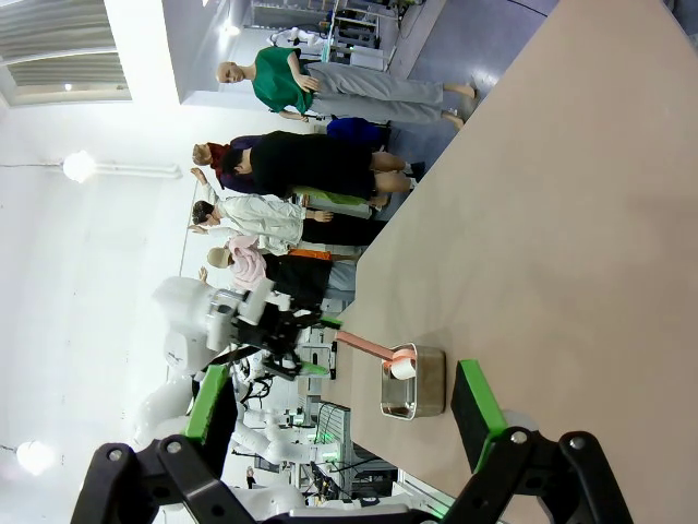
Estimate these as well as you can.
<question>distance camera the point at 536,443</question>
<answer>3.7 inches.</answer>
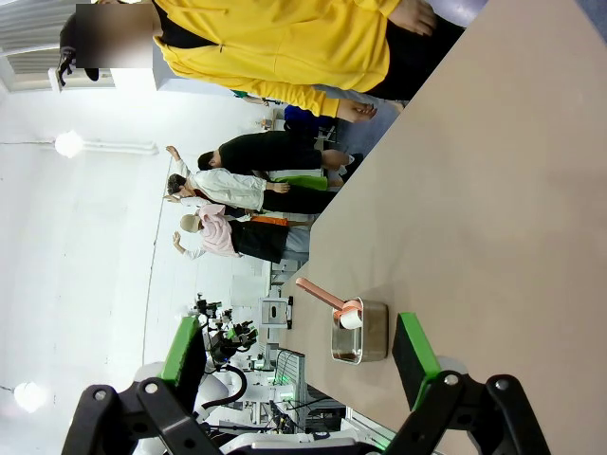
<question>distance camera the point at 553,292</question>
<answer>10.6 inches.</answer>
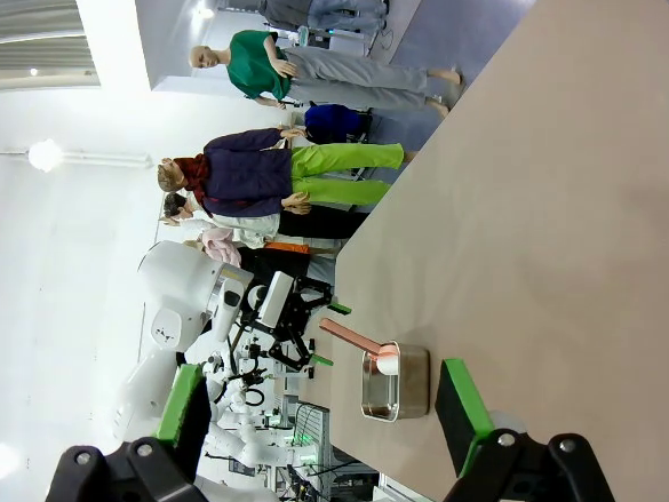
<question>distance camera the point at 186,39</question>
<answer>169.0 inches.</answer>
